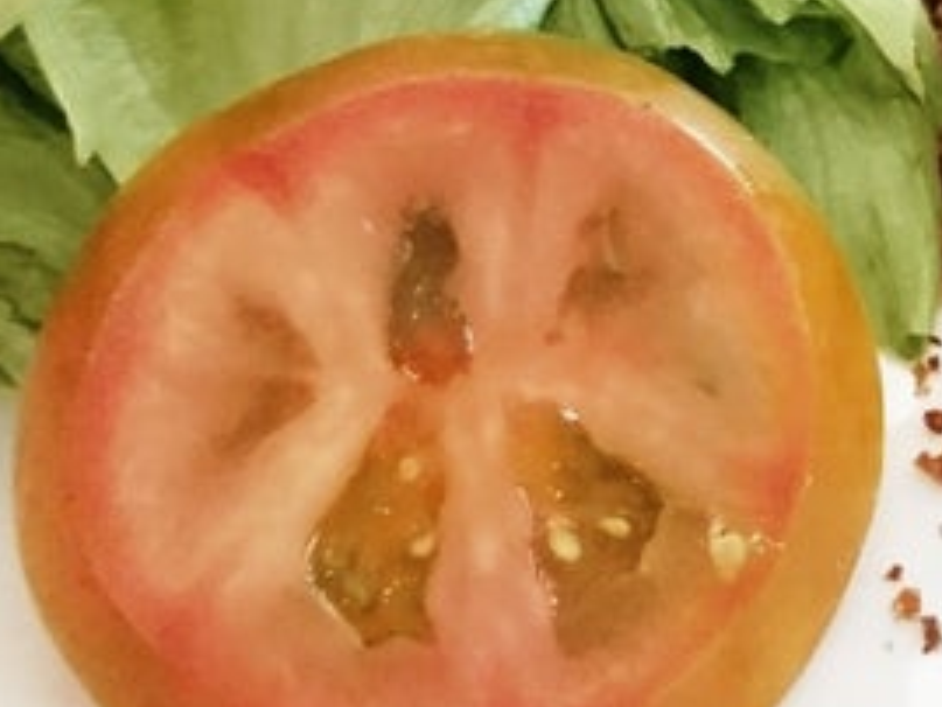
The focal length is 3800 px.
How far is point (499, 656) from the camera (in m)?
0.358
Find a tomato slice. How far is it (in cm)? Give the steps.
Position in the image: (449, 442)
Endpoints: (29, 582), (856, 309)
Size in the image = √((856 - 29)² + (582 - 309)²) = 871 px
Physical size ≈ 8.4 cm
Depth = focal length · physical size / size in the image = 3800 · 8.4 / 871 = 36.6 cm
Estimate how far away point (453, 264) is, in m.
0.374
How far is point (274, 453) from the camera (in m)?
0.365
